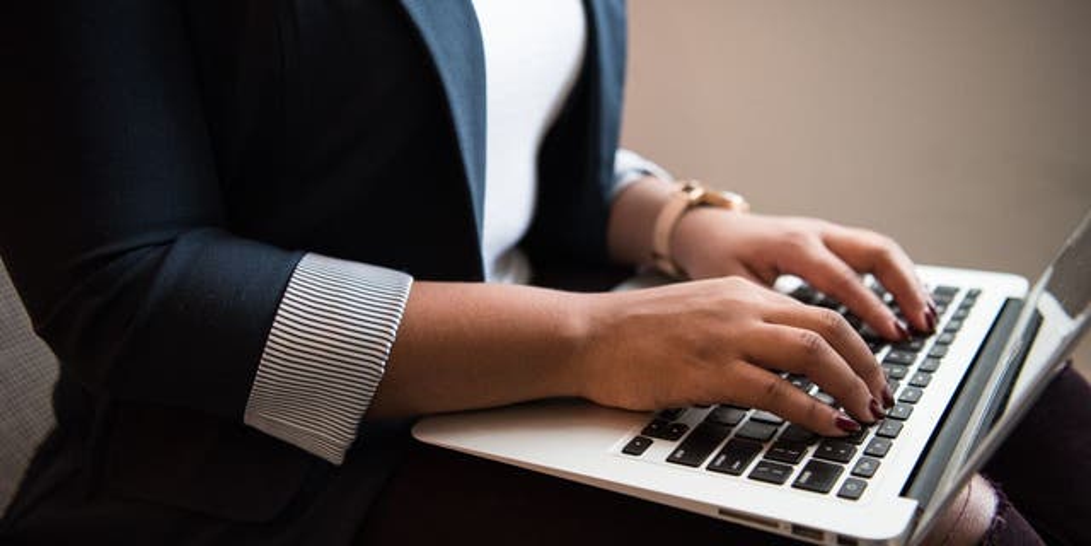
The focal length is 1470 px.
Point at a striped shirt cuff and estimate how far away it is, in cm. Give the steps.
Position in the image: (326, 354)
Edge pixels: (290, 442), (362, 263)
Span in the image = √((362 - 290)² + (442 - 263)²) = 193 px
Real span ≈ 10.6 cm
Distance from the camera = focal length × real span / span in the image = 1470 × 10.6 / 193 = 80.7 cm
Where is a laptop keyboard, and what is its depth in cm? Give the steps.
Position in the image: (796, 444)
Edge pixels: (626, 454), (977, 294)
Span in the image = √((977 - 626)² + (454 - 294)²) = 386 px
Real span ≈ 20.6 cm
Distance from the camera = focal length × real span / span in the image = 1470 × 20.6 / 386 = 78.5 cm
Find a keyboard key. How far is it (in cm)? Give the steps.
Position in the image: (699, 444)
Edge pixels: (667, 461), (728, 427)
Span in the image = √((728 - 667)² + (461 - 427)²) = 70 px
Real span ≈ 3.7 cm
Distance from the camera = focal length × real span / span in the image = 1470 × 3.7 / 70 = 77.7 cm
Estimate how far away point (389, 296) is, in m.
0.820
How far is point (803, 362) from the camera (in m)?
0.792
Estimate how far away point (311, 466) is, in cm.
83.8
